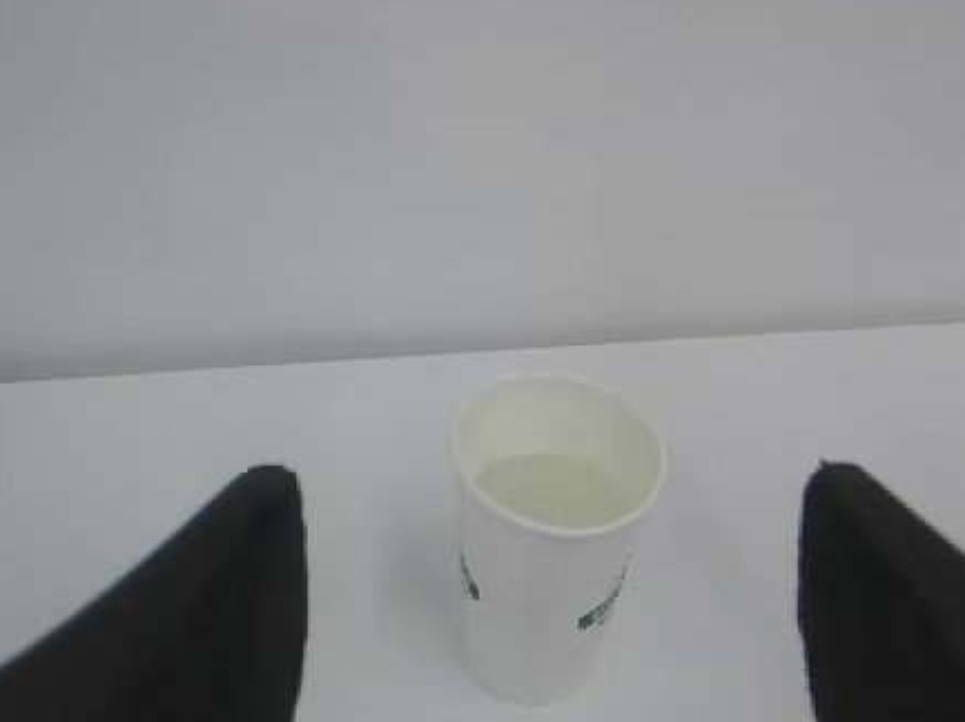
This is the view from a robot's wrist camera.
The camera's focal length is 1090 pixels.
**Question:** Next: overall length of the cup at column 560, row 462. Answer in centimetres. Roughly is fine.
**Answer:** About 13 cm.

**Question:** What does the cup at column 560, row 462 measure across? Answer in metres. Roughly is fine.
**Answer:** About 0.06 m.

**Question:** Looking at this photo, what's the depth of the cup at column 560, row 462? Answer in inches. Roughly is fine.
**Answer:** About 18 in.

